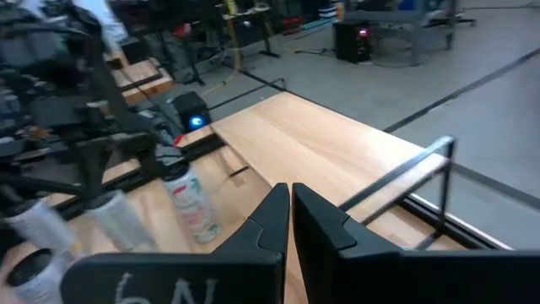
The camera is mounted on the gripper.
With col = 1 - int(2 * x / width), which index would the black lid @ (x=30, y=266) get, column 0 or column 1?
[A] column 0
[B] column 1

[B] column 1

If the black lid were pushed to the left in the image, would it end up nearer the photo's centre?
[A] no
[B] yes

[A] no

